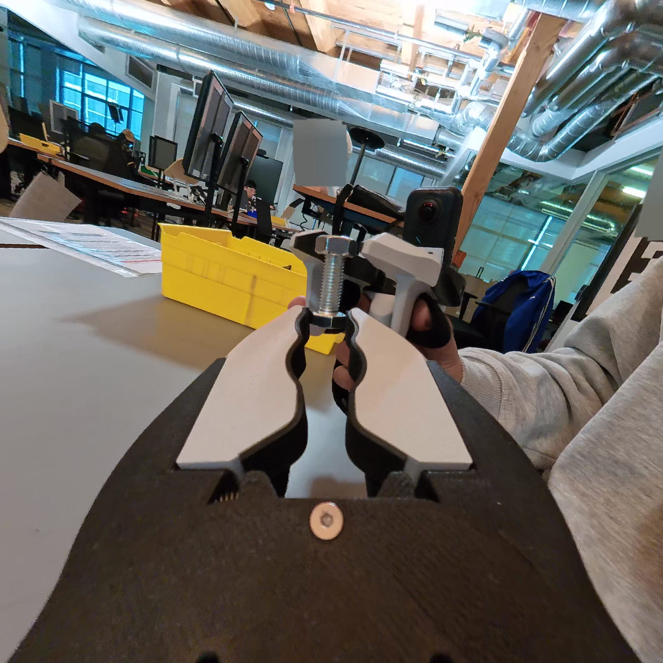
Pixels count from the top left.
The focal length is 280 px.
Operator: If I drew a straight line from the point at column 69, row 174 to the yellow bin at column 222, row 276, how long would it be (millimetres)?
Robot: 2612 millimetres
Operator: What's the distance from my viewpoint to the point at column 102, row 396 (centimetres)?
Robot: 21.3 centimetres
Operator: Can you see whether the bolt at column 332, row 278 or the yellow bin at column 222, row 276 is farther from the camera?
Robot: the yellow bin
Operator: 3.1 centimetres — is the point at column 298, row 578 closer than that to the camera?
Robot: no
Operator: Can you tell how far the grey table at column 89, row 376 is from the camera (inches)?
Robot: 8.9 inches
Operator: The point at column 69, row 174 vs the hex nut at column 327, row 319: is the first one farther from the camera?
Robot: yes
